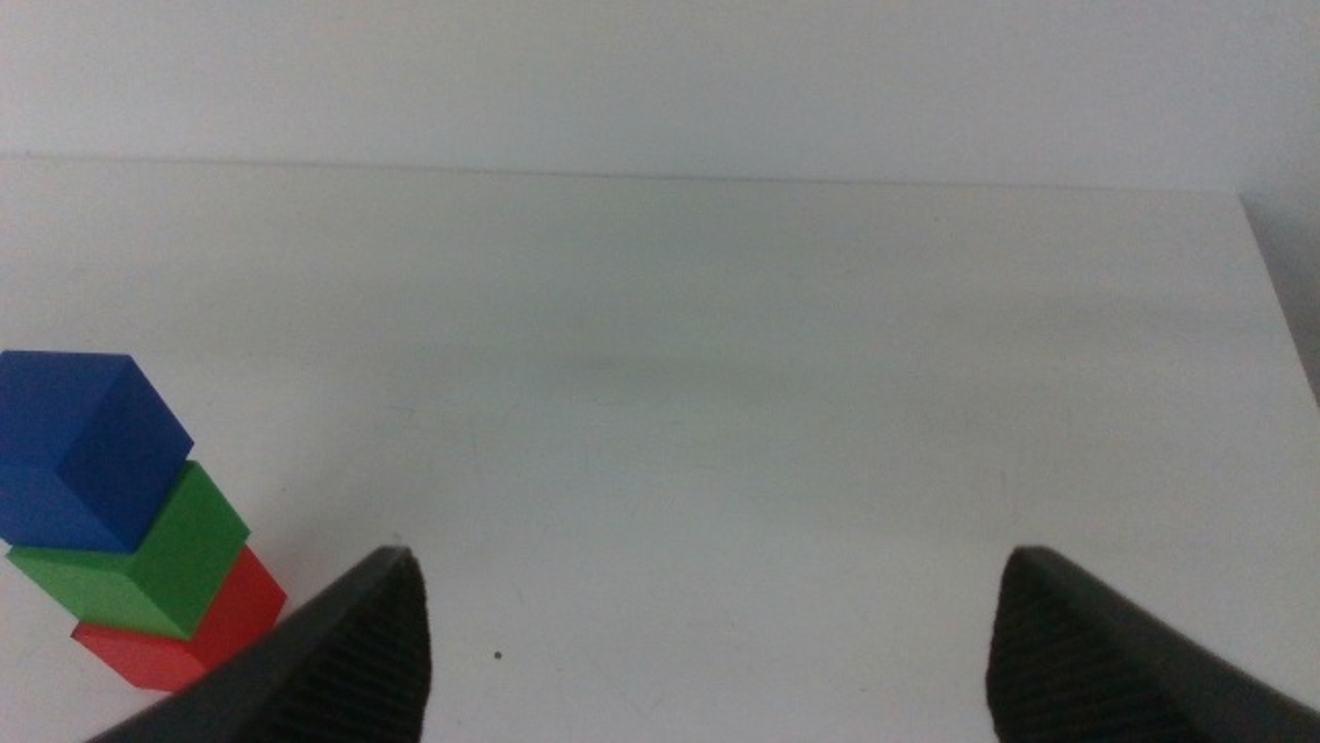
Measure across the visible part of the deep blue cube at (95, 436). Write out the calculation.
True span ≈ 6.5 cm
Endpoints: (95, 353), (95, 550)
Span in the image = 550 - 353 = 197 px
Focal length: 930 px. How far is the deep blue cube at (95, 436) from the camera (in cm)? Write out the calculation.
Depth = focal length × true span / span in the image = 930 × 6.5 / 197 = 30.7 cm
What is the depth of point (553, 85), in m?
0.599
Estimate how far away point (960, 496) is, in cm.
45.0
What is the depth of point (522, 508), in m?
0.461
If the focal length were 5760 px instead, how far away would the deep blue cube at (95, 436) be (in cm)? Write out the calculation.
Depth = focal length × true span / span in the image = 5760 × 6.5 / 197 = 190.1 cm
